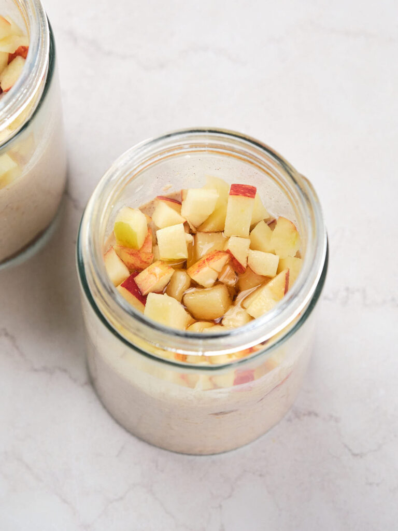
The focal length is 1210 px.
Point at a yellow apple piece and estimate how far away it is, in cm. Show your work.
Position in the image: (240, 210)
Edges: (236, 235), (243, 184)
Apparent span = √((243 − 236)² + (235 − 184)²) = 51 px
True span ≈ 1.8 cm
Depth = focal length × true span ÷ apparent span = 1210 × 1.8 ÷ 51 = 42.7 cm
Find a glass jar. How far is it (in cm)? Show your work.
Position in the image: (191, 362)
Edges: (194, 452), (204, 129)
Apparent span = √((204 − 194)² + (452 − 129)²) = 323 px
True span ≈ 11.0 cm
Depth = focal length × true span ÷ apparent span = 1210 × 11.0 ÷ 323 = 41.2 cm
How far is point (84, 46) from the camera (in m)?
0.52
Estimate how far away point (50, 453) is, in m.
0.47
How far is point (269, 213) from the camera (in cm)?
44.3
